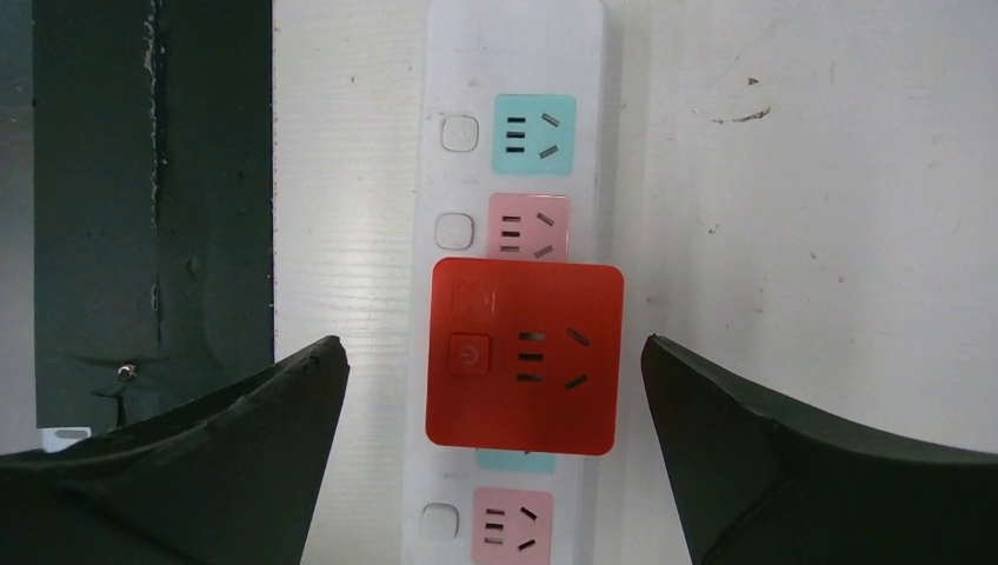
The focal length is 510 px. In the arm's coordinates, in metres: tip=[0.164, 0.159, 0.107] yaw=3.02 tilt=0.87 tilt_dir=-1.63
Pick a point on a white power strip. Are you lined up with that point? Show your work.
White power strip: at (511, 117)
Where the gripper would land if lowered vertically: (496, 346)
Gap right in the image: about 0.001 m
Gap up in the image: about 0.088 m
Image right, in the arm's axes = (cos(yaw), sin(yaw)) = (cos(3.02), sin(3.02)) = (-0.993, 0.121)
Image up, in the arm's axes = (-sin(yaw), cos(yaw)) = (-0.121, -0.993)
Move = gap right * image right + gap up * image up = 0.001 * (-0.993, 0.121) + 0.088 * (-0.121, -0.993) = (-0.012, -0.087) m
Goal = tip + move = (0.164, 0.159) + (-0.012, -0.087) = (0.152, 0.072) m
Length of the move = sqrt((-0.012)^2 + (-0.087)^2) = 0.088 m
Lined up (within 0.02 m)? 0.088 >= 0.02, so no
